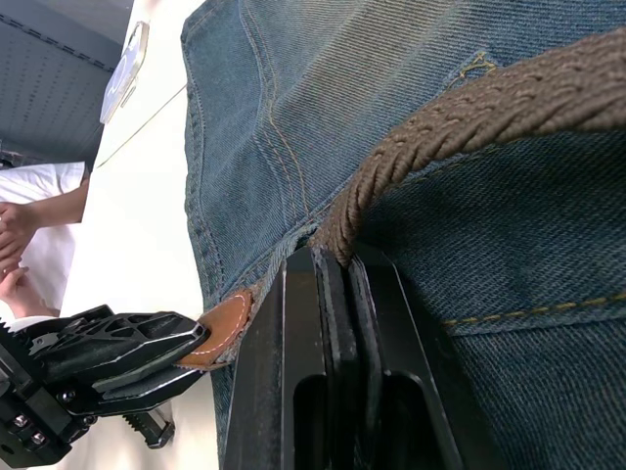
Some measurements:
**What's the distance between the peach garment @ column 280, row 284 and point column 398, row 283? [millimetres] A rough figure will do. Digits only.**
not visible

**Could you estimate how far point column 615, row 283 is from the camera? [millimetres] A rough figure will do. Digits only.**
66

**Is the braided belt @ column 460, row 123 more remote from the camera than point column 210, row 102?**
no

